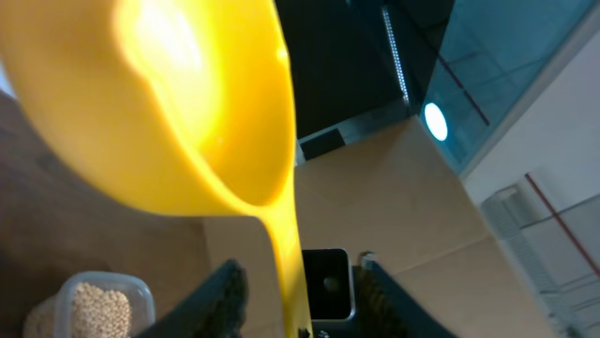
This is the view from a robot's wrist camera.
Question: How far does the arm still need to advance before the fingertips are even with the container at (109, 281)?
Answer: 23 centimeters

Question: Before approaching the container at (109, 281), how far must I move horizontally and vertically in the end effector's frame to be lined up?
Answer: 27 centimeters left and 25 centimeters down

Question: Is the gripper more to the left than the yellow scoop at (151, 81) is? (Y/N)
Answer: N

